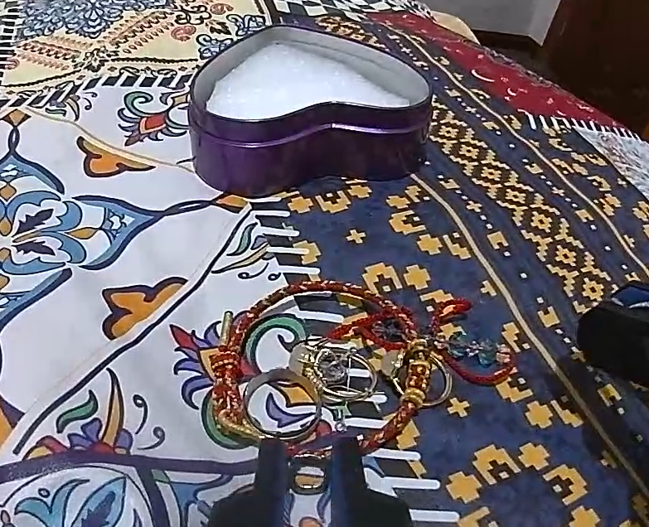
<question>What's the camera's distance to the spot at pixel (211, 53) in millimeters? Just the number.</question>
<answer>278</answer>
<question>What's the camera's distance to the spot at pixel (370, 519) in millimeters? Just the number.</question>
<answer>85</answer>
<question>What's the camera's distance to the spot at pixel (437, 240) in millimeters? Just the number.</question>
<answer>186</answer>
